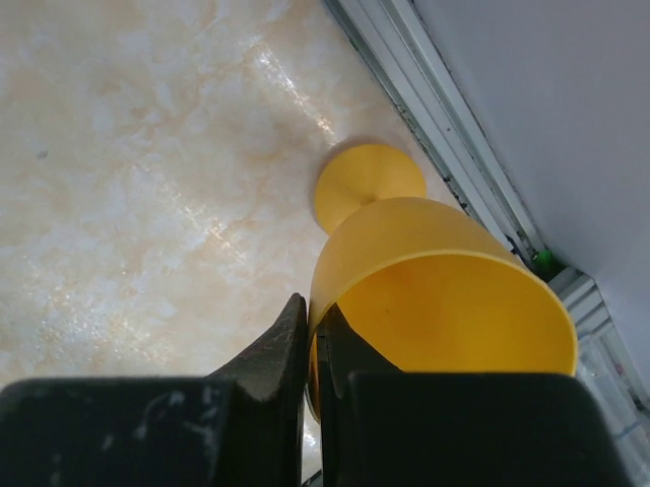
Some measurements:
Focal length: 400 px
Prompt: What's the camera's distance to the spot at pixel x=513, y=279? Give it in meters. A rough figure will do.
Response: 0.13

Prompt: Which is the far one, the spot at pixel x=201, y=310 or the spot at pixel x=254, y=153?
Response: spot at pixel x=201, y=310

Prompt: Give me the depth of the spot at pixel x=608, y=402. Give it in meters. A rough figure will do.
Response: 0.50

